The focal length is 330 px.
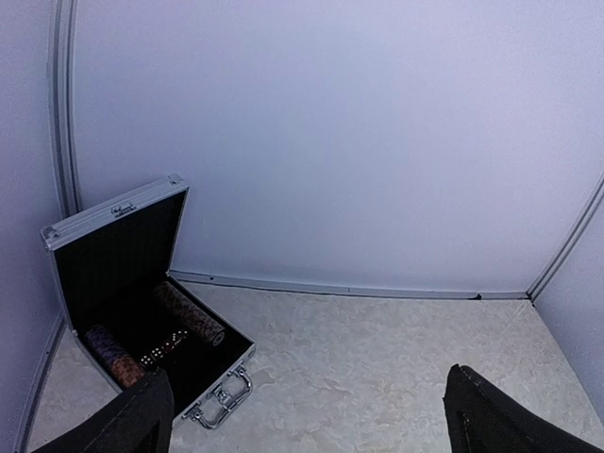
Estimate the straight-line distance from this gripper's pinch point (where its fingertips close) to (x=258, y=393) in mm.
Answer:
413

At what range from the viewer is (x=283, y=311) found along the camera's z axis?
1.952 ft

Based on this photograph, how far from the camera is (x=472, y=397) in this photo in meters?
0.075

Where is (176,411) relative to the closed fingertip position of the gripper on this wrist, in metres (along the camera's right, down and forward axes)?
(-0.164, 0.188, 0.270)

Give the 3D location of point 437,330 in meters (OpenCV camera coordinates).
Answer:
(0.281, 0.217, 0.638)

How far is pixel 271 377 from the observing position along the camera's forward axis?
0.479m

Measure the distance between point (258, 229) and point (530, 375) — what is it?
0.673m

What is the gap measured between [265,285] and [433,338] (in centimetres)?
35.9

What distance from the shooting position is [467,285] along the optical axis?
2.553ft

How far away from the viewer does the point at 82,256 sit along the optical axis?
12.84 inches

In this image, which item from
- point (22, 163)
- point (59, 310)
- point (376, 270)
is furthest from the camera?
point (376, 270)

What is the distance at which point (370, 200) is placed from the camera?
0.588 metres

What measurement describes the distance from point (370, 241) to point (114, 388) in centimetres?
51.7

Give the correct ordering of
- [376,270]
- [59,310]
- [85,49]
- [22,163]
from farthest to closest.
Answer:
[376,270], [59,310], [85,49], [22,163]

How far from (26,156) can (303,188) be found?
1.456 feet

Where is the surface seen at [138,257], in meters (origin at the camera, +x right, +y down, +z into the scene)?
(-0.235, 0.043, 0.435)

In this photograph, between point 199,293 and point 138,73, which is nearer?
point 138,73

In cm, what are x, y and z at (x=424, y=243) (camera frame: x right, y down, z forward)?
(25.4, 3.6, 66.8)

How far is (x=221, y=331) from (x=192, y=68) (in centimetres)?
39.1

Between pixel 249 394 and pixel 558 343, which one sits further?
pixel 558 343

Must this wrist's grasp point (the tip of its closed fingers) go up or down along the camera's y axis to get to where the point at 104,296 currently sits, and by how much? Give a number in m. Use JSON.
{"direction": "down", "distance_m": 0.050}

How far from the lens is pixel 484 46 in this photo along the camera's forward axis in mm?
433

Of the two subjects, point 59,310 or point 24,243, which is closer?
point 24,243

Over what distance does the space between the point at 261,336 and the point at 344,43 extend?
18.76 inches

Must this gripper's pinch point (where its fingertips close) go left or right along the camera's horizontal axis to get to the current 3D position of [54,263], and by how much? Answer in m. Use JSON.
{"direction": "left", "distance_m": 0.272}

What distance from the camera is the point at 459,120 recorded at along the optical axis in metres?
0.510

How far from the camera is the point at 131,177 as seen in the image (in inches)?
19.75
